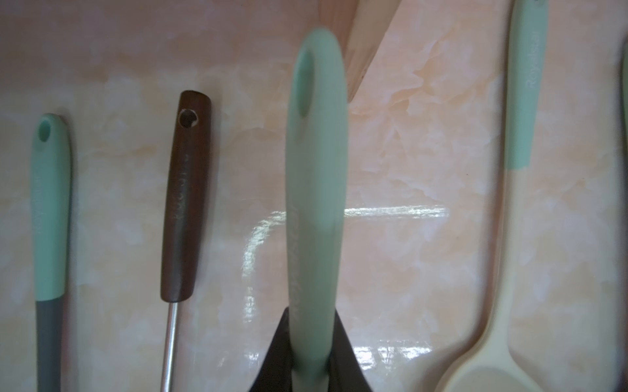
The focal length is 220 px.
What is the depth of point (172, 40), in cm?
14.5
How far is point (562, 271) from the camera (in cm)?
14.6
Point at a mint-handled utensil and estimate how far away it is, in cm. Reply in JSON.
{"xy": [485, 370], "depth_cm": 14.1}
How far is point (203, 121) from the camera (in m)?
0.132
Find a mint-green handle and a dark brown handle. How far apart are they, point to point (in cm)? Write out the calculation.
Mint-green handle: at (51, 140), depth ≈ 13.6 cm
Dark brown handle: at (184, 218), depth ≈ 12.8 cm
Difference in the image plane ≈ 9.8 cm
Depth difference = 13.6 - 12.8 = 0.8 cm
Straight-line distance = sqrt(difference in the image plane^2 + depth difference^2) = sqrt(9.8^2 + 0.8^2) = 9.8 cm
